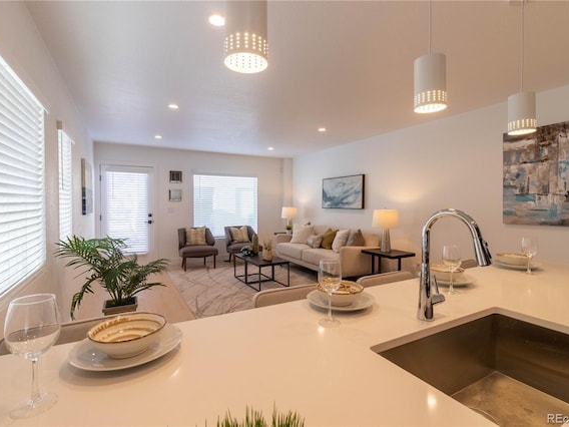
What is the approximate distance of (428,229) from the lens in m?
1.04

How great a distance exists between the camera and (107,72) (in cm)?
268

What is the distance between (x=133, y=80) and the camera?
282cm

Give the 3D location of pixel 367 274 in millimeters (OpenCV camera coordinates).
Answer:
(1303, 952, 4610)

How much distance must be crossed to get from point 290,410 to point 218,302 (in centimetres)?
345

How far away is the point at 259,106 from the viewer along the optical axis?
3.49m

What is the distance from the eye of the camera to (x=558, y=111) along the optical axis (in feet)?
9.38

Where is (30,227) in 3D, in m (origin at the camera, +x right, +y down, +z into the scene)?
(-1.63, 0.09, 1.93)

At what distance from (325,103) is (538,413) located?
3104 millimetres

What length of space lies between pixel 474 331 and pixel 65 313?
11.2 ft

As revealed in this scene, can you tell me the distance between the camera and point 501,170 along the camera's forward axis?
3280mm

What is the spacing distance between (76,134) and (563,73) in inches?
200

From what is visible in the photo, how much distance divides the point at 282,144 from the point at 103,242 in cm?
399

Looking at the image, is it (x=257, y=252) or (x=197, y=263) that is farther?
(x=197, y=263)

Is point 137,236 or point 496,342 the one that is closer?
point 496,342

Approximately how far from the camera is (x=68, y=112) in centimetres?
315

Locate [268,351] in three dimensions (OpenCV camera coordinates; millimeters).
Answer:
(-43, 389, 836)

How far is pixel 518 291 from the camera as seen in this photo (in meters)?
1.41

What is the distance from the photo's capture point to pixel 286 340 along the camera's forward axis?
2.96ft

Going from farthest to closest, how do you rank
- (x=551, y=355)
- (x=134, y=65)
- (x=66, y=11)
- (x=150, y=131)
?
1. (x=150, y=131)
2. (x=134, y=65)
3. (x=66, y=11)
4. (x=551, y=355)

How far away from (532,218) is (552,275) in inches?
64.3

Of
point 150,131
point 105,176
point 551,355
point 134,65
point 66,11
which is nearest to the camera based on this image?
point 551,355

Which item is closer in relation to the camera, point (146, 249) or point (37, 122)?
point (37, 122)
